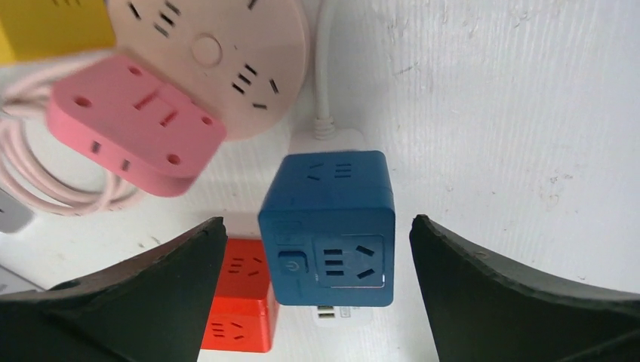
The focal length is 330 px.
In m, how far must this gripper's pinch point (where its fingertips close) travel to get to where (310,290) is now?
0.033

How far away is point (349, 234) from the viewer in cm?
13.5

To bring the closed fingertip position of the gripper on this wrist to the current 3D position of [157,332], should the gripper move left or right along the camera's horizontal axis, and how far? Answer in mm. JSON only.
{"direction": "left", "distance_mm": 42}

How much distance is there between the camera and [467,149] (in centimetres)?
21.7

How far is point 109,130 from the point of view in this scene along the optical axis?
0.129 metres

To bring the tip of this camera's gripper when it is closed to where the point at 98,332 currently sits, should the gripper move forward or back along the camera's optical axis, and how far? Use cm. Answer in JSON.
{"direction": "back", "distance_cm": 8.6}

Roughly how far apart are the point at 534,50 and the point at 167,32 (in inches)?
7.86

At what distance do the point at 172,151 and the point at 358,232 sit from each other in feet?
0.290

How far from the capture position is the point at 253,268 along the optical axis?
240 mm

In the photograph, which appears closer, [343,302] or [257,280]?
[343,302]

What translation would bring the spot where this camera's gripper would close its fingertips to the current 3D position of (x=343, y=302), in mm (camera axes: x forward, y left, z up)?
(4, -13, -39)

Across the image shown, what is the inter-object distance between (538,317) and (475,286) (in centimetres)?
2.5

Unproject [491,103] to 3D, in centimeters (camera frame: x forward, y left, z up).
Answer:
(20.1, -10.8, 4.9)

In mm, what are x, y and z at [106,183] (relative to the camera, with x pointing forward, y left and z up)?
(236, 155, -2)

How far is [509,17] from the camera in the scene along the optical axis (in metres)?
0.178

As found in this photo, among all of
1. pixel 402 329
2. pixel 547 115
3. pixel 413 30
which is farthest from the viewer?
pixel 402 329

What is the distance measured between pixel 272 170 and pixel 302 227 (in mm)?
110

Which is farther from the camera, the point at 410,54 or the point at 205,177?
the point at 205,177

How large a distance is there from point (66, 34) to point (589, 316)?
0.621 feet

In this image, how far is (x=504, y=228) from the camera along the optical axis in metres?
0.247

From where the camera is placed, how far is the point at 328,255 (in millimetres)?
141

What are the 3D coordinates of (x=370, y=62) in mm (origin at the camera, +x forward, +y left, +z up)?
(192, -31, 70)

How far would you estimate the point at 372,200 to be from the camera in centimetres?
13.3

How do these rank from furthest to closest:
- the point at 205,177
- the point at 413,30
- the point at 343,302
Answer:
the point at 205,177
the point at 413,30
the point at 343,302

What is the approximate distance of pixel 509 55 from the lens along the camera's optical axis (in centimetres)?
18.7

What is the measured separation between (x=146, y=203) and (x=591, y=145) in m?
0.322
